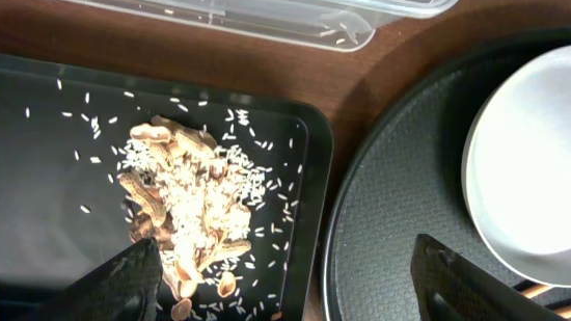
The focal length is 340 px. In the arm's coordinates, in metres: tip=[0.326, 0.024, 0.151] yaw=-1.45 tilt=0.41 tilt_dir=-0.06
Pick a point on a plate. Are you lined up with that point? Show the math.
Plate: pixel (548, 156)
Spot straight below the gripper: (270, 168)
Error right in the image ≈ 0.226 m
Error up in the image ≈ 0.010 m
Image right, in the arm's axes = (cos(yaw), sin(yaw)) = (cos(-1.45), sin(-1.45)) = (0.121, -0.993)
Image up, in the arm's axes = (-sin(yaw), cos(yaw)) = (0.993, 0.121)
Move = error right × image right + error up × image up = 0.226 × (0.121, -0.993) + 0.010 × (0.993, 0.121) = (0.037, -0.223) m
Goal = tip + move = (0.326, 0.024) + (0.037, -0.223) = (0.363, -0.199) m
Length of the move = √(0.037² + (-0.223)²) = 0.226 m
Lined up (within 0.02 m)? 0.226 ≥ 0.02, so no
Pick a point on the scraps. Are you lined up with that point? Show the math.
Scraps: pixel (190, 196)
Spot straight below the gripper: (270, 168)
Error right in the image ≈ -0.055 m
Error up in the image ≈ -0.016 m
Image right, in the arm's axes = (cos(yaw), sin(yaw)) = (cos(-1.45), sin(-1.45)) = (0.121, -0.993)
Image up, in the arm's axes = (-sin(yaw), cos(yaw)) = (0.993, 0.121)
Move = error right × image right + error up × image up = -0.055 × (0.121, -0.993) + (-0.016) × (0.993, 0.121) = (-0.023, 0.053) m
Goal = tip + move = (0.326, 0.024) + (-0.023, 0.053) = (0.303, 0.077) m
Length of the move = √((-0.023)² + 0.053²) = 0.058 m
Lined up (within 0.02 m)? 0.058 ≥ 0.02, so no
